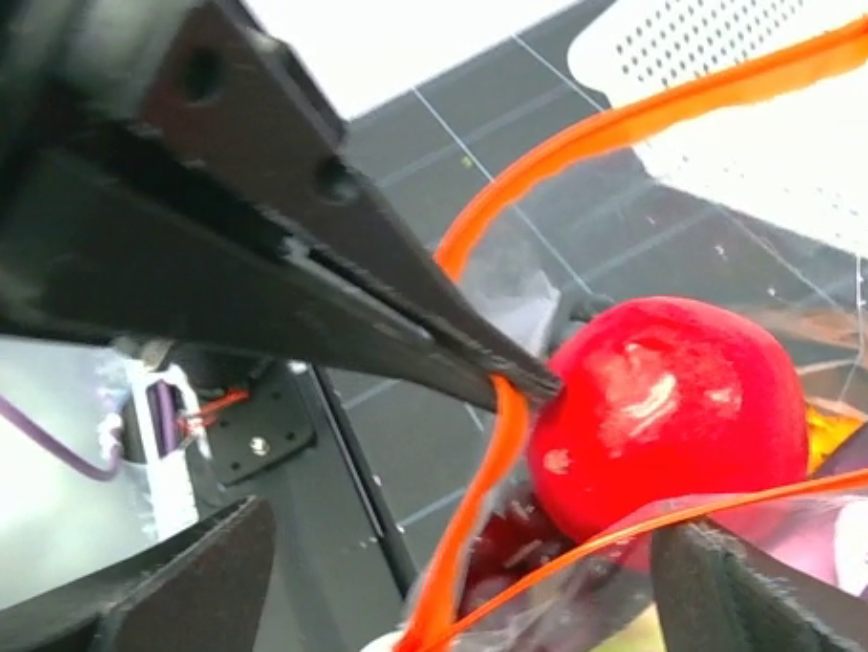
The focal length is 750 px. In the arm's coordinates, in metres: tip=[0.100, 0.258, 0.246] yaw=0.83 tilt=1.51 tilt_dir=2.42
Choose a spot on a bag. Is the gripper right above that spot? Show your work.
Bag: pixel (526, 651)
Spot straight below the gripper: (469, 541)
Offset right in the picture ≈ 0.005 m
Offset up in the picture ≈ -0.014 m
Picture right, in the arm's axes = (cos(yaw), sin(yaw)) = (cos(0.83), sin(0.83)) = (0.675, 0.738)
Picture up, in the arm's axes = (-sin(yaw), cos(yaw)) = (-0.738, 0.675)
Move = offset right · picture right + offset up · picture up = 0.005 · (0.675, 0.738) + (-0.014) · (-0.738, 0.675) = (0.014, -0.006) m
Target = tip + move = (0.100, 0.258) + (0.014, -0.006) = (0.114, 0.252) m
Length of the move = √(0.014² + (-0.006)²) = 0.015 m
Lined up (within 0.02 m)? 0.015 < 0.02, so yes
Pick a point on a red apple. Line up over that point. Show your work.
Red apple: pixel (679, 402)
Spot straight below the gripper: (469, 541)
Offset right in the picture ≈ 0.048 m
Offset up in the picture ≈ 0.034 m
Picture right, in the arm's axes = (cos(yaw), sin(yaw)) = (cos(0.83), sin(0.83)) = (0.675, 0.738)
Picture up, in the arm's axes = (-sin(yaw), cos(yaw)) = (-0.738, 0.675)
Move = offset right · picture right + offset up · picture up = 0.048 · (0.675, 0.738) + 0.034 · (-0.738, 0.675) = (0.007, 0.058) m
Target = tip + move = (0.100, 0.258) + (0.007, 0.058) = (0.107, 0.316) m
Length of the move = √(0.007² + 0.058²) = 0.058 m
Lined up before moving (within 0.02 m)? 0.058 ≥ 0.02, so no
